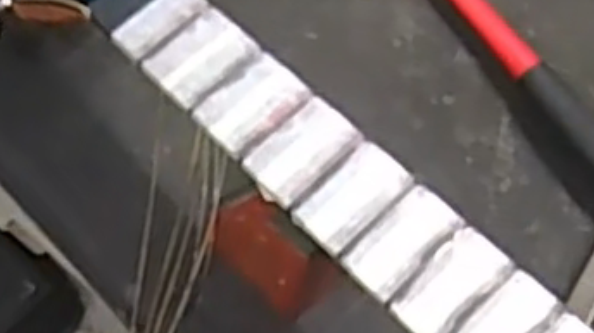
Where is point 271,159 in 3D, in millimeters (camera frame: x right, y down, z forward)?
(-11, -3, 465)

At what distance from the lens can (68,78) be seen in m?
0.598

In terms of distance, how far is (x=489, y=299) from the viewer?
1.444 ft

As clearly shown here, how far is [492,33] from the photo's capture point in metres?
0.591

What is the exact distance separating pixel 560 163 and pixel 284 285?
0.164 m

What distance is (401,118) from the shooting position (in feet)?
1.945

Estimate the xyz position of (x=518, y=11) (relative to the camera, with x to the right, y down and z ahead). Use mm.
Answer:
(126, -89, 625)

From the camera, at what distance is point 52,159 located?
60.6 cm

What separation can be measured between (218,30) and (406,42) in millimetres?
157

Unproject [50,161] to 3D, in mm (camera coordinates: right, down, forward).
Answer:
(-138, -3, 606)

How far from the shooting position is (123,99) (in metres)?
0.595

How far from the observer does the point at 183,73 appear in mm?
482

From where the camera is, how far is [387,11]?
24.53 inches

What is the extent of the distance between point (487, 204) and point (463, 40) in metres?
0.098

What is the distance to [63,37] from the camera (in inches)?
23.36
